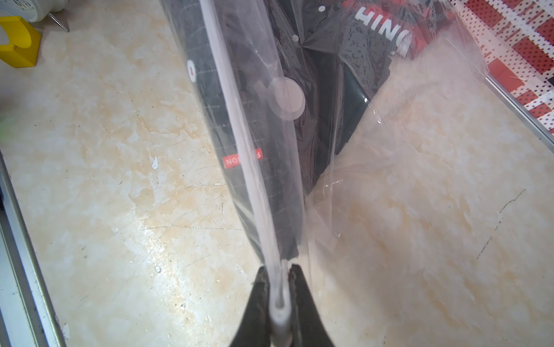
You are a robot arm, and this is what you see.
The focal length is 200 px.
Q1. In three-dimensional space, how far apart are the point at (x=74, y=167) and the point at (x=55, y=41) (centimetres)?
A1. The actual distance between the point at (x=74, y=167) and the point at (x=55, y=41) is close to 21.2cm.

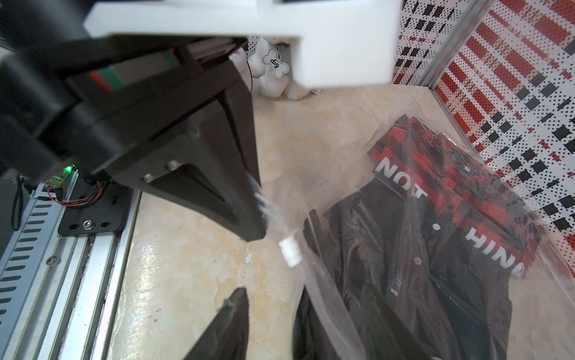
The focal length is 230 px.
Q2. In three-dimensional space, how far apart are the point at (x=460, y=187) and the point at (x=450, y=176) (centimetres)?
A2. The actual distance between the point at (x=460, y=187) and the point at (x=450, y=176) is close to 2.7cm.

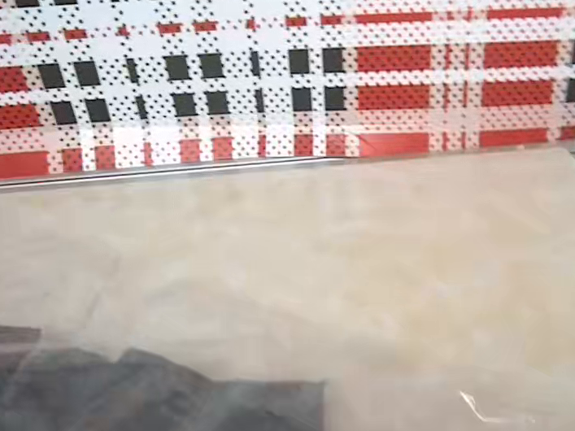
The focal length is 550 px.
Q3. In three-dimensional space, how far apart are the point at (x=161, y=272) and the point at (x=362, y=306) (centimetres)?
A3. The actual distance between the point at (x=161, y=272) and the point at (x=362, y=306) is close to 13.7cm.

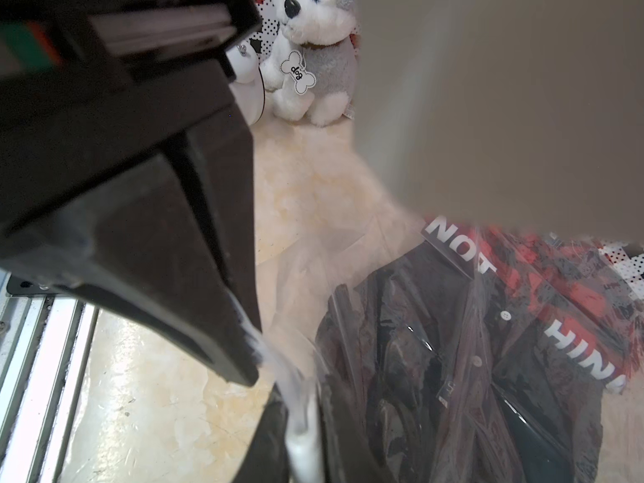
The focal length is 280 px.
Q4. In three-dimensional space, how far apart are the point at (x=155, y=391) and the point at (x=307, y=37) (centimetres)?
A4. The actual distance between the point at (x=155, y=391) and the point at (x=307, y=37) is close to 43.1cm.

